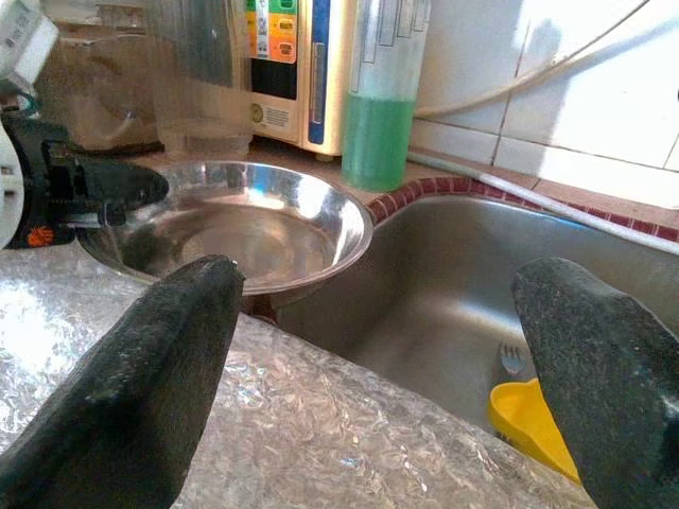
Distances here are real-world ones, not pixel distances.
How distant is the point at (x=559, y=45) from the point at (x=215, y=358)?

48.7 cm

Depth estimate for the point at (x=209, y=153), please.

42.2 cm

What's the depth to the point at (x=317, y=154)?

44.2 cm

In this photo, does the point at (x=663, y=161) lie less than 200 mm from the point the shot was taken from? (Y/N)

N

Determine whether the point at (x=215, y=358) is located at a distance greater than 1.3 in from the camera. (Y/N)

Y

